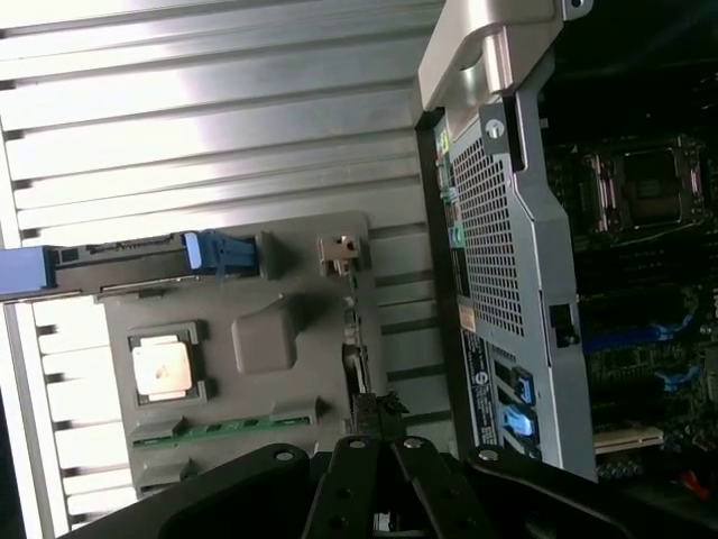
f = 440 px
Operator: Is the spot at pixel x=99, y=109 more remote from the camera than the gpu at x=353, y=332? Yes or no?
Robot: Yes.
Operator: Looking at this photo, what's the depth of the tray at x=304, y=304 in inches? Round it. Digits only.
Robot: 14
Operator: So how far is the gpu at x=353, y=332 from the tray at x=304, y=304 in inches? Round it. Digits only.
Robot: 3
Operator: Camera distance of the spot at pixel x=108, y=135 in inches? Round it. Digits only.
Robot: 14
